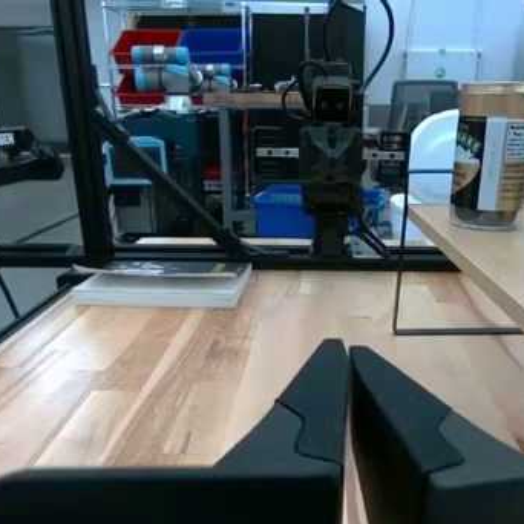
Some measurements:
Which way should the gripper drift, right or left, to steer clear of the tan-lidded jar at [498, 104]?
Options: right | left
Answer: left
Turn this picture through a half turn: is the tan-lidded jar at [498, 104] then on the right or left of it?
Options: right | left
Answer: left
